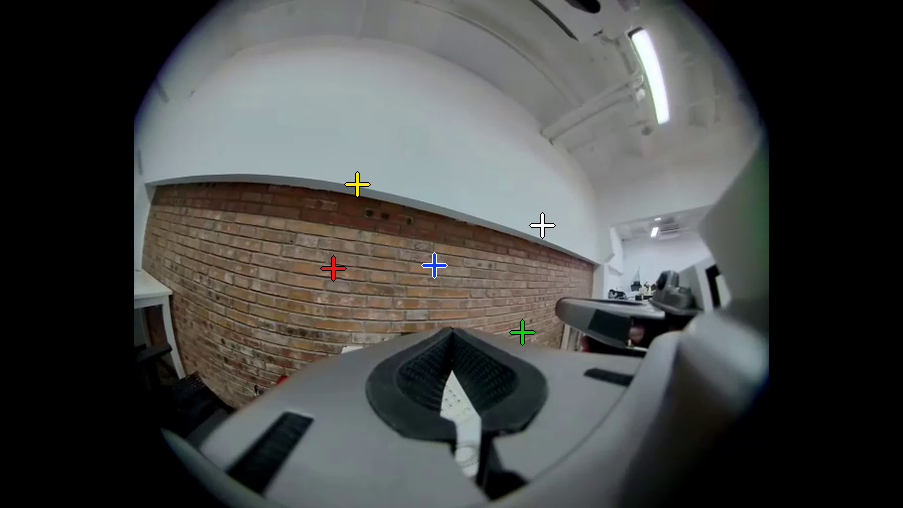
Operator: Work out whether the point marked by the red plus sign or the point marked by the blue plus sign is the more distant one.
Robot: The point marked by the blue plus sign.
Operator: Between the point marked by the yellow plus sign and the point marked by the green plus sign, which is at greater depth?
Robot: The point marked by the green plus sign.
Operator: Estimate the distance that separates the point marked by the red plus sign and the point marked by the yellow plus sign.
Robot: 0.374 m.
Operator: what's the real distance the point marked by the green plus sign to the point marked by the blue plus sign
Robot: 0.908 m.
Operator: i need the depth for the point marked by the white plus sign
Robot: 1.045 m.
